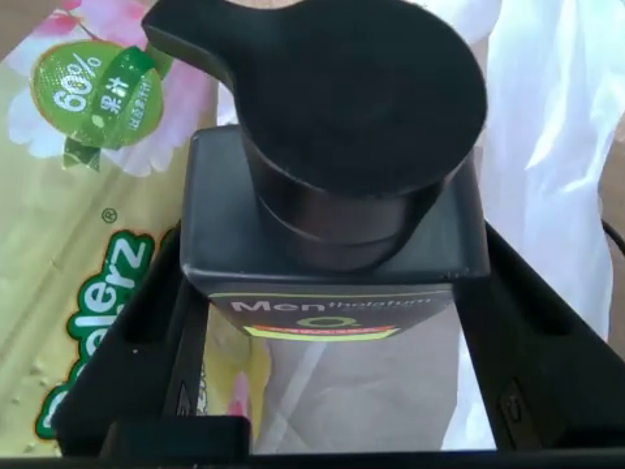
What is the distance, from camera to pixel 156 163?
0.460 feet

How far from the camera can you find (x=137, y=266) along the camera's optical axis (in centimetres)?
13.2

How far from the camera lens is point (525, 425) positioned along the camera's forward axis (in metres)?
0.080

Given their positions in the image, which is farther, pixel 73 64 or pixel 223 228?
pixel 73 64

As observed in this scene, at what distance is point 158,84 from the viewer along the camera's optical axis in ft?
0.458

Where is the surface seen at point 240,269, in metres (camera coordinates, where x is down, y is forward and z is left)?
(0.007, 0.086, 0.015)

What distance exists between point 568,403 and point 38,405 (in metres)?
0.121

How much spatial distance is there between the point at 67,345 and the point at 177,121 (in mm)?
82

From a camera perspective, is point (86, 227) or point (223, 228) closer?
point (223, 228)

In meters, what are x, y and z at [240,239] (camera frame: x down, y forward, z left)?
(0.001, 0.086, 0.015)

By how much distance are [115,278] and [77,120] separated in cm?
4.8

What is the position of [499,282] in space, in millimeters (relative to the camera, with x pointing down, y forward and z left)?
(11, 97, -42)

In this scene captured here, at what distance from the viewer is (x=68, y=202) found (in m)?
0.113

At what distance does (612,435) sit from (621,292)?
284 millimetres

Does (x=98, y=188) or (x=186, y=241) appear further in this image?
(x=98, y=188)

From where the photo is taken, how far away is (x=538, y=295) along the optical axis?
92 millimetres

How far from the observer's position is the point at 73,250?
0.114 metres

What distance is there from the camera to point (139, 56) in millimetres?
133

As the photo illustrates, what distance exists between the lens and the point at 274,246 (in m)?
0.086
